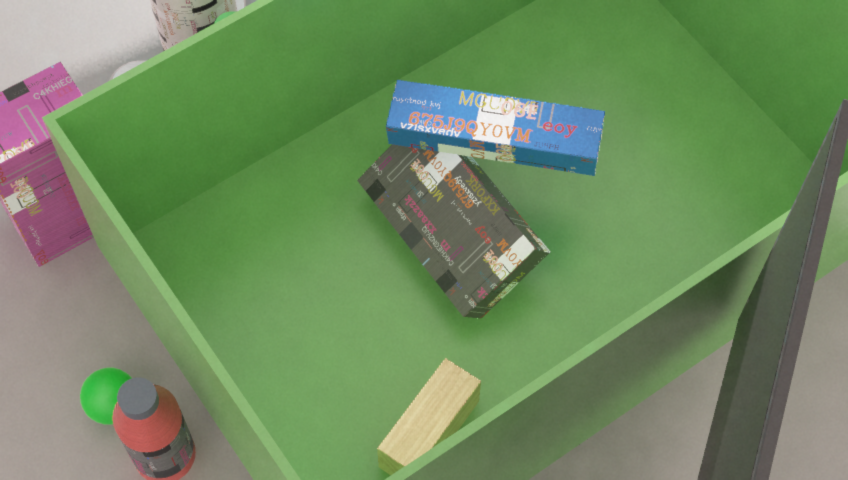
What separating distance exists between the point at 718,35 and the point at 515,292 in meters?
0.33

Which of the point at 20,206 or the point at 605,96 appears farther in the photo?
the point at 605,96

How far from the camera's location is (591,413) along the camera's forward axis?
3.817ft

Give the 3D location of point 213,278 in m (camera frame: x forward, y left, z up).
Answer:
(1.292, 0.189, -0.035)

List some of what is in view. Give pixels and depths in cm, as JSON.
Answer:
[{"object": "ball", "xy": [102, 393], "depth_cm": 119.4}]

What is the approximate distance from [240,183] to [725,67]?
48.0 cm

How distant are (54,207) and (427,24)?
0.38 metres

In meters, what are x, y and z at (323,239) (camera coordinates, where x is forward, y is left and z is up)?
(1.311, 0.092, 0.000)

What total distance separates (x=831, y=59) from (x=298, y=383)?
21.15 inches

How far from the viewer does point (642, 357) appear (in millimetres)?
1123

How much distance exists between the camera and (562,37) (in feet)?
4.64

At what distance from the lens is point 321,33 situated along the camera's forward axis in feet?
4.09

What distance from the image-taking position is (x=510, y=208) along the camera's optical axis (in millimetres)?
1258

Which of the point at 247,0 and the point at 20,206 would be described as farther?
the point at 247,0

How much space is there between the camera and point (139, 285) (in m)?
1.16

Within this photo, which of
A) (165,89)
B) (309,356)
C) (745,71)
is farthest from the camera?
(745,71)

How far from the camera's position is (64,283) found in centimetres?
129.3

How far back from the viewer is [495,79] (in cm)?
139.1
